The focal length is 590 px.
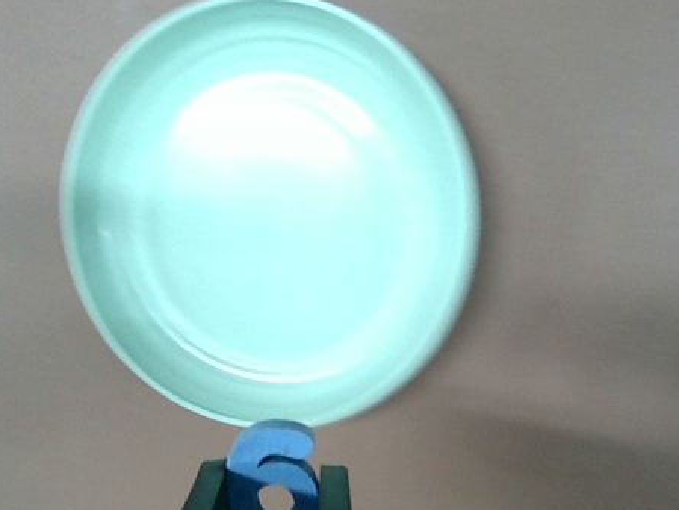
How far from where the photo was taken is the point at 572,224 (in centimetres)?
26.6

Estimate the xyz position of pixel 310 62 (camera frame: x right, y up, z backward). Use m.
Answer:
(-0.014, 0.088, -0.275)

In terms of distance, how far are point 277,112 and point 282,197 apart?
0.132 feet

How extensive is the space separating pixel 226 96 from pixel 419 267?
4.91 inches

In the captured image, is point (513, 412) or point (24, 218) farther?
point (24, 218)

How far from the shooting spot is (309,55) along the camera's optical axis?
274 millimetres

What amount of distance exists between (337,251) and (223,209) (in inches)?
2.46

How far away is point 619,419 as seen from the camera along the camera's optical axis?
27.2 cm

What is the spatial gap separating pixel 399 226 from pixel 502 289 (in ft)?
0.184

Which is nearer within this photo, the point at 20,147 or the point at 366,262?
the point at 366,262

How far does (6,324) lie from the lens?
1.101ft

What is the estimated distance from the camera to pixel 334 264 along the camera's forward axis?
28.5cm

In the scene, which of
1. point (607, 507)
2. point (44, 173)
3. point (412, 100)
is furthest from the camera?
point (44, 173)

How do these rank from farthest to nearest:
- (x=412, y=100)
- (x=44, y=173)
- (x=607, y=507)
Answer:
(x=44, y=173) → (x=607, y=507) → (x=412, y=100)

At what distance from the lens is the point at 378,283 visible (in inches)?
11.07

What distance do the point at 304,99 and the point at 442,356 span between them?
0.456 feet

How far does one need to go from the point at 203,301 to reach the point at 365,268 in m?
0.088

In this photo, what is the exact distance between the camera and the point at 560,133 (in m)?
0.263

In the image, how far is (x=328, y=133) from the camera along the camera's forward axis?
0.279 meters

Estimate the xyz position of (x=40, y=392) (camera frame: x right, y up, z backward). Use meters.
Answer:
(-0.179, -0.082, -0.336)

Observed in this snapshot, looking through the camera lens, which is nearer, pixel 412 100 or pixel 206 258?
pixel 412 100

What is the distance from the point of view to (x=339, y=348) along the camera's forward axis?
288 mm

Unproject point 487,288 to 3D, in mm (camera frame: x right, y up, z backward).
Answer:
(69, -16, -277)
